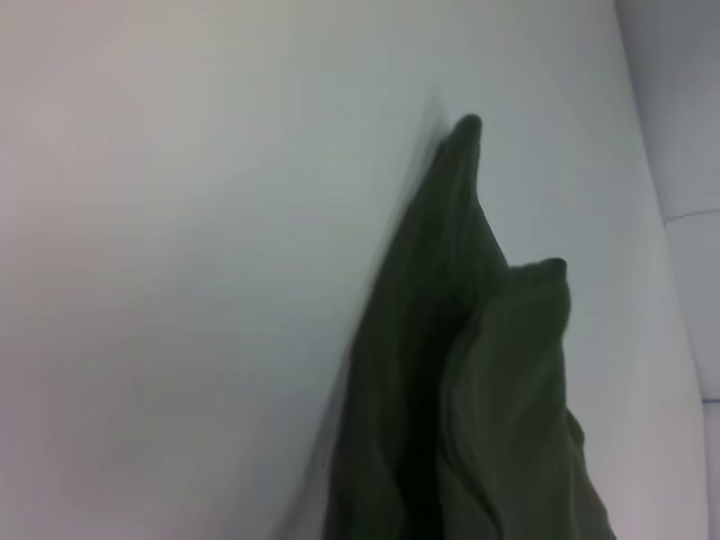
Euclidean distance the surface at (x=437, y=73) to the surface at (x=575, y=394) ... 22.0 cm.
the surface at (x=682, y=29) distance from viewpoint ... 79.8 cm.
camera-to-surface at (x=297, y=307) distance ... 17.1 cm.
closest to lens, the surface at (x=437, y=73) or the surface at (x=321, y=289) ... The surface at (x=321, y=289).
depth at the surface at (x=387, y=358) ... 20.6 cm.
